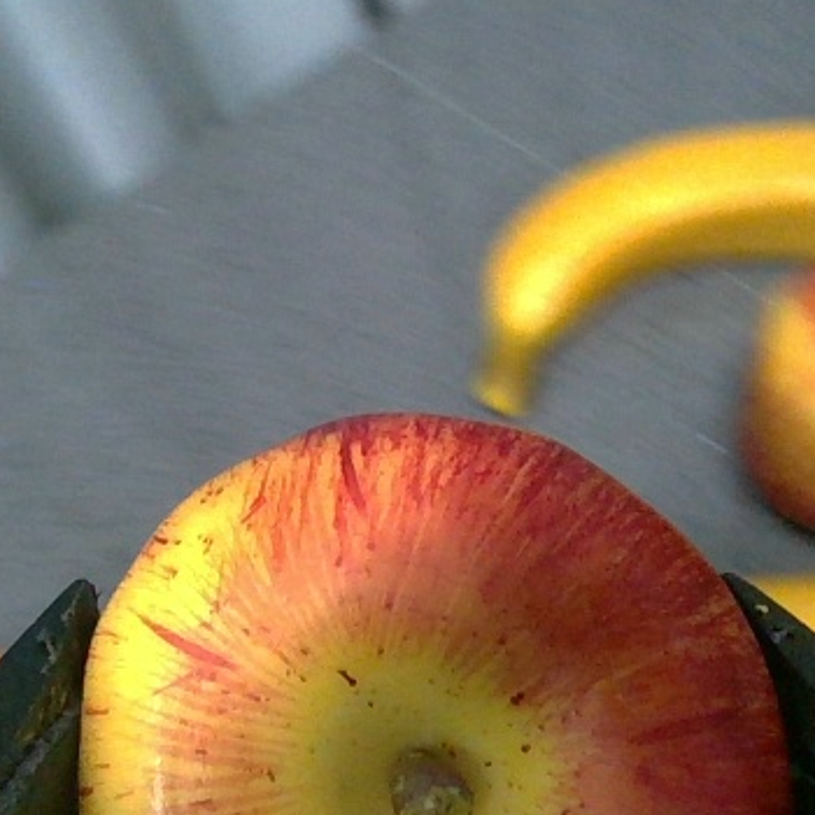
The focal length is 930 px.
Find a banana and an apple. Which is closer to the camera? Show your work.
Banana: pixel (809, 187), depth ~ 27.4 cm
Apple: pixel (422, 688), depth ~ 7.8 cm
Comparison: 7.8 < 27.4
Answer: apple
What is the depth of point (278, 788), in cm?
7.5
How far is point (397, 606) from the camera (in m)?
0.079
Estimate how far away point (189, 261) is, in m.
0.375
